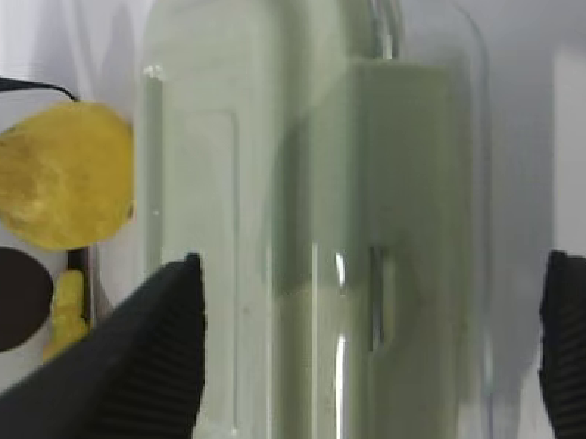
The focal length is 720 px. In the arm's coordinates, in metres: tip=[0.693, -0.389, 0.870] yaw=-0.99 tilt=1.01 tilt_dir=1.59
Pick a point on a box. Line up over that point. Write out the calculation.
Box: pixel (330, 267)
Spot straight below the gripper: (585, 271)
Gap right in the picture ≈ -0.012 m
Gap up in the picture ≈ 0.004 m
Picture right, in the arm's axes = (cos(yaw), sin(yaw)) = (cos(-0.99), sin(-0.99)) = (0.549, -0.836)
Picture up, in the arm's axes = (-sin(yaw), cos(yaw)) = (0.836, 0.549)
Move = gap right × picture right + gap up × picture up = -0.012 × (0.549, -0.836) + 0.004 × (0.836, 0.549) = (-0.003, 0.012) m
Target = tip + move = (0.693, -0.389) + (-0.003, 0.012) = (0.690, -0.377) m
Length of the move = √((-0.003)² + 0.012²) = 0.012 m
Lined up before the move (within 0.02 m)? 0.012 < 0.02, so yes
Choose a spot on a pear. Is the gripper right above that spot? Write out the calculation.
Pear: pixel (41, 178)
Spot straight below the gripper: (585, 271)
Gap right in the picture ≈ -0.242 m
Gap up in the picture ≈ 0.021 m
Picture right, in the arm's axes = (cos(yaw), sin(yaw)) = (cos(-0.99), sin(-0.99)) = (0.549, -0.836)
Picture up, in the arm's axes = (-sin(yaw), cos(yaw)) = (0.836, 0.549)
Move = gap right × picture right + gap up × picture up = -0.242 × (0.549, -0.836) + 0.021 × (0.836, 0.549) = (-0.115, 0.214) m
Target = tip + move = (0.693, -0.389) + (-0.115, 0.214) = (0.578, -0.175) m
Length of the move = √((-0.115)² + 0.214²) = 0.243 m
Lined up (within 0.02 m)? 0.243 ≥ 0.02, so no
